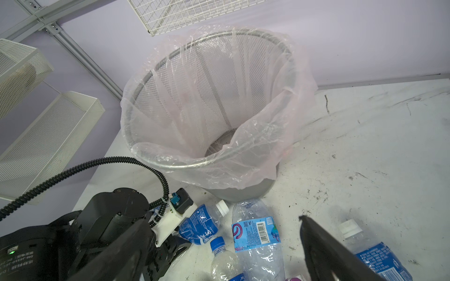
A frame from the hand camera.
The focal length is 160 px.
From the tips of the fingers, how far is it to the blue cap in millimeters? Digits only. 289
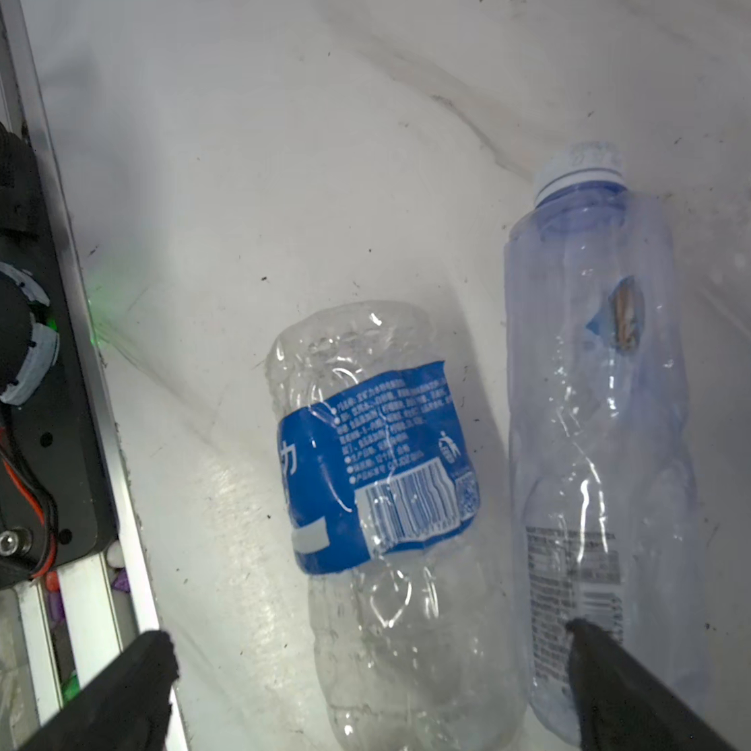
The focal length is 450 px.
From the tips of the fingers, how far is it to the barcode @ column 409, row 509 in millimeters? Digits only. 40
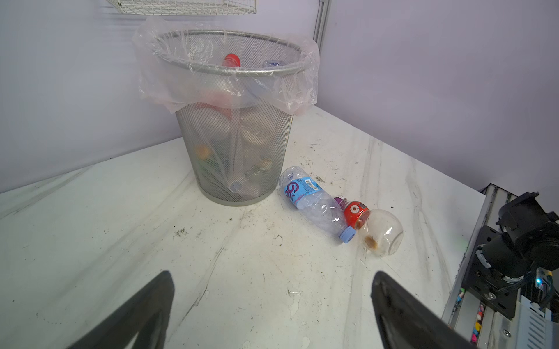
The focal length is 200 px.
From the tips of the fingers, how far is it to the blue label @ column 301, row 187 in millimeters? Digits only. 345
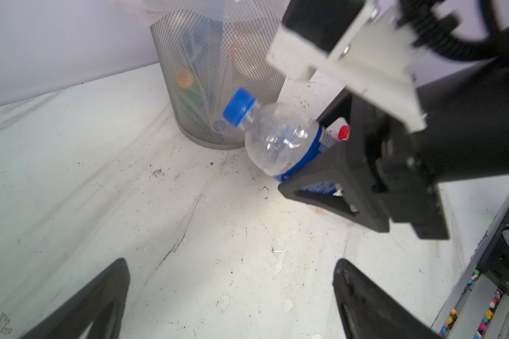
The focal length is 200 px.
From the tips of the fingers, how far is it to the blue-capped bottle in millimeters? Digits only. 102
